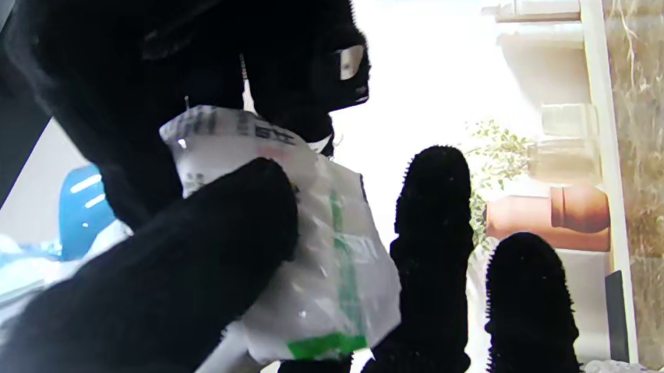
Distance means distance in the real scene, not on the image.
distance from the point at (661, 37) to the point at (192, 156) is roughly 56 centimeters
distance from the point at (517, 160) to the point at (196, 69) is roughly 69 centimeters
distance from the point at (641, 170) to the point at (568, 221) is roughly 15 centimeters
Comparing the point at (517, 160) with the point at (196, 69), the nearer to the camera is the point at (196, 69).
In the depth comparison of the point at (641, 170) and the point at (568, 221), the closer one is the point at (641, 170).
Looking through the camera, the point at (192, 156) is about 11 centimeters away.
